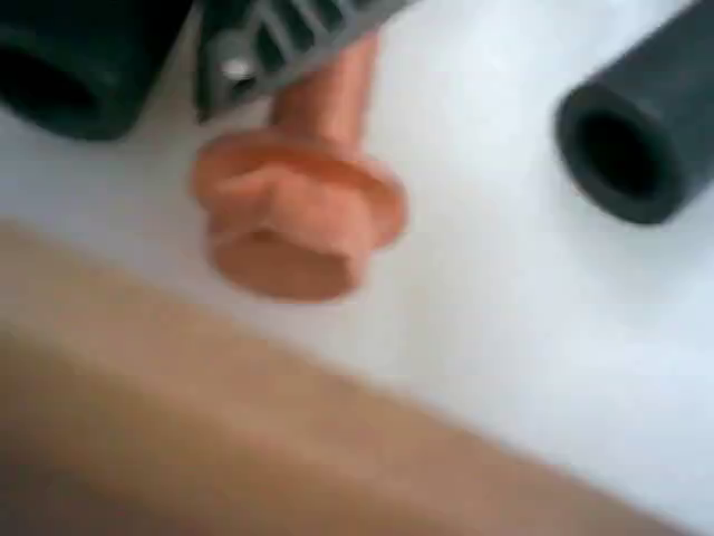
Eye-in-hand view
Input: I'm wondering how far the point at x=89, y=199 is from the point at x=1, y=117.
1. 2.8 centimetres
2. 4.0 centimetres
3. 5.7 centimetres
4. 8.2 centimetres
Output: 1
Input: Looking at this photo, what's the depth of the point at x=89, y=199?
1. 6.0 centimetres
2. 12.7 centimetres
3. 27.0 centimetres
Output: 2
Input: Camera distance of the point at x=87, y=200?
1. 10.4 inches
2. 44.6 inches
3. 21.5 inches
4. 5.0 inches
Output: 4
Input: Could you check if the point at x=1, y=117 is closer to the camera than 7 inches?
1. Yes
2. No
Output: 1
